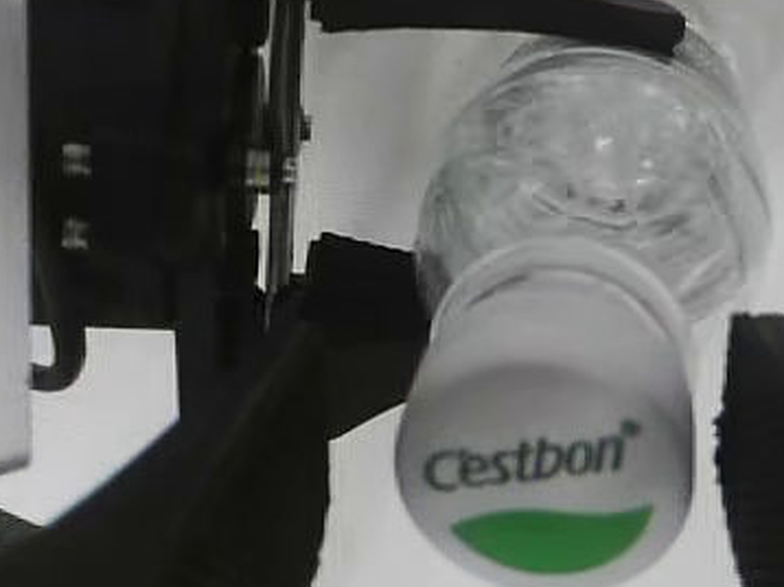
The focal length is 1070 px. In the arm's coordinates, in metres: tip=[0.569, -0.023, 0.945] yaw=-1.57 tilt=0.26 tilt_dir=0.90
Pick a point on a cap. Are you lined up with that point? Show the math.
Cap: pixel (544, 436)
Spot straight below the gripper: (527, 399)
Offset right in the picture ≈ 0.005 m
Offset up in the picture ≈ 0.003 m
Picture right, in the arm's axes = (cos(yaw), sin(yaw)) = (cos(-1.57), sin(-1.57)) = (0.001, -1.000)
Picture up, in the arm's axes = (-sin(yaw), cos(yaw)) = (1.000, 0.001)
Move = offset right × picture right + offset up × picture up = 0.005 × (0.001, -1.000) + 0.003 × (1.000, 0.001) = (0.003, -0.005) m
Goal = tip + move = (0.569, -0.023) + (0.003, -0.005) = (0.572, -0.028) m
Distance to move = √(0.003² + (-0.005)²) = 0.006 m
Lined up (within 0.02 m)? 0.006 < 0.02, so yes
